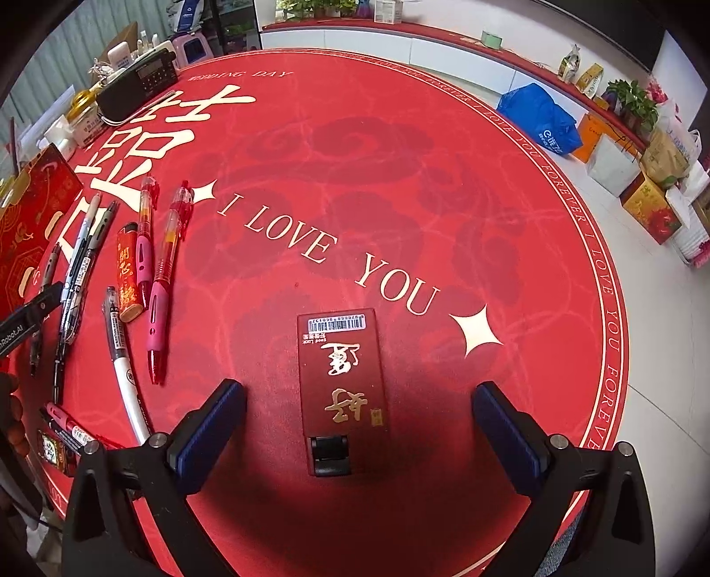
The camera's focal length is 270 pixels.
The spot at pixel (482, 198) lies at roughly 16 centimeters from the camera.
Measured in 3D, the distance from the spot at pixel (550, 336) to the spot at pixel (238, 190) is 21 centimeters.
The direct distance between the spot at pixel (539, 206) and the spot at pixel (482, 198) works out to 5 centimeters.
